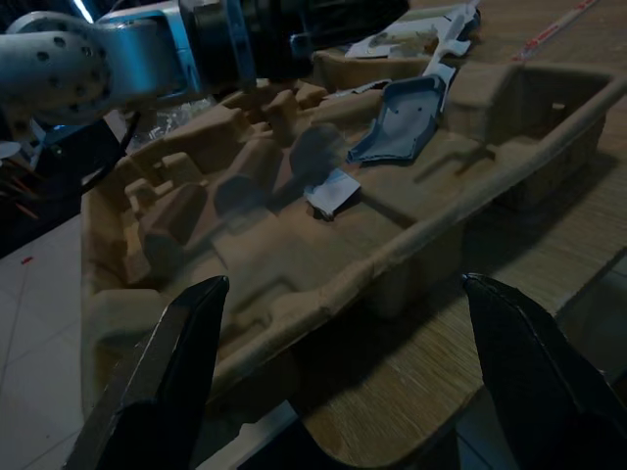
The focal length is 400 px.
Which is nearer to the camera, would you say: point <358, 77> or point <406, 346>?
point <406, 346>
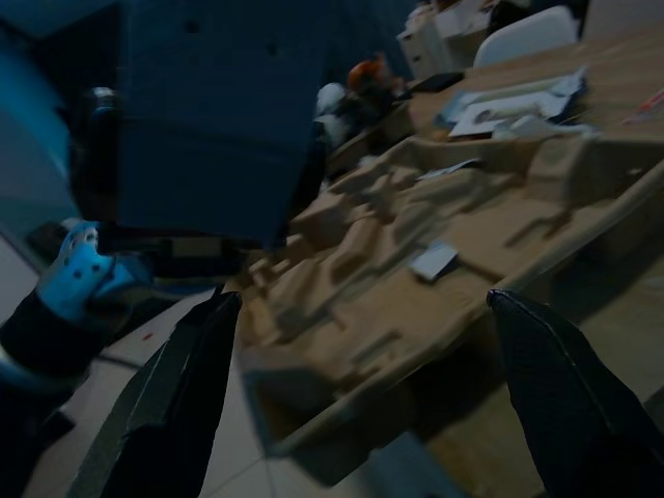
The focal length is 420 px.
Which is nearer to the camera, would you say: point <39, 394> or point <397, 177>?
point <39, 394>
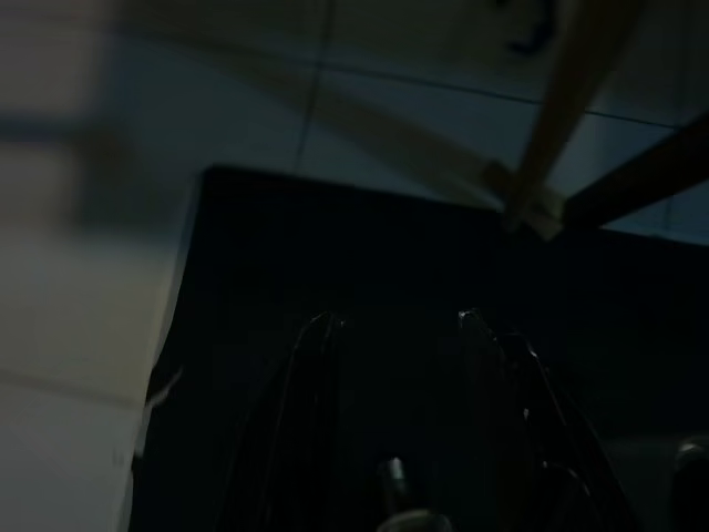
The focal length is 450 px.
Which is nearer to the camera, would you say: point <561, 132> or point <321, 92>?
point <561, 132>
